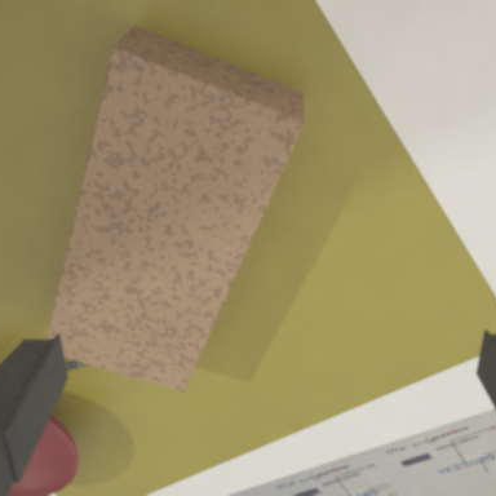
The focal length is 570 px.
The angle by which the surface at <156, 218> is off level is 0 deg.
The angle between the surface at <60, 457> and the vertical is 50 deg.
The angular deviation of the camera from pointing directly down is 34 deg.
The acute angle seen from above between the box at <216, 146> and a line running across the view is 70 deg.
